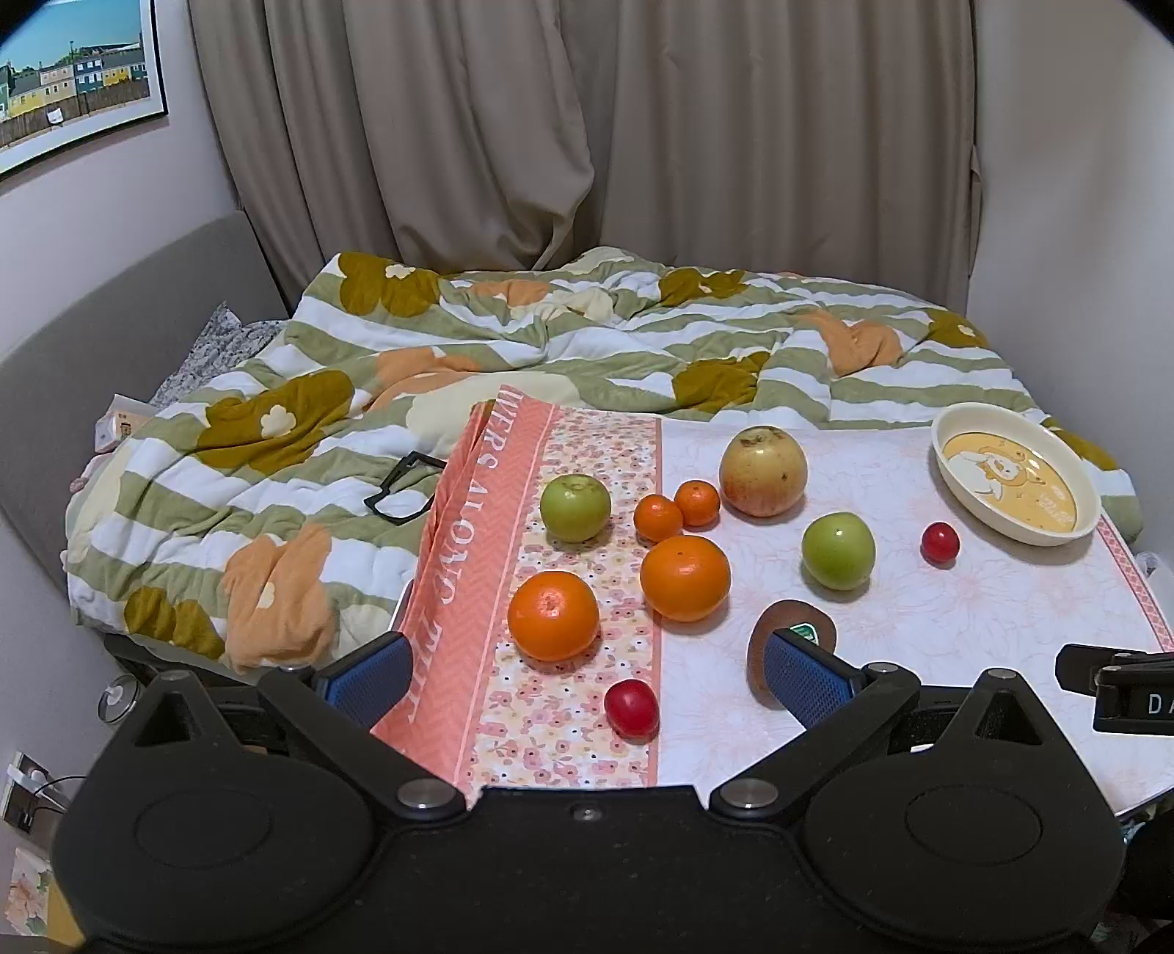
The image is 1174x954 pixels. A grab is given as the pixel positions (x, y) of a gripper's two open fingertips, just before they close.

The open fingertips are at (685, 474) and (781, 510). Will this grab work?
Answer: No

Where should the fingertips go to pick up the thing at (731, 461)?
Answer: [[709, 466], [818, 486]]

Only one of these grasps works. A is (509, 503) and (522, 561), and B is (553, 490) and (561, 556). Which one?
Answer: B

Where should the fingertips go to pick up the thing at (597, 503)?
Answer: [[530, 525], [622, 507]]

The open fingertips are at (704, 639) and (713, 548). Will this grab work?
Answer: Yes

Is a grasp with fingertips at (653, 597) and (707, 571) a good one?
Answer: No

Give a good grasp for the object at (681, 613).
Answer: [[627, 585], [740, 582]]

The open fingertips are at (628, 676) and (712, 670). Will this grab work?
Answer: No

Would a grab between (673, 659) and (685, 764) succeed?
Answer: No

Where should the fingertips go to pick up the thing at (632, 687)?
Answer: [[588, 717], [676, 713]]

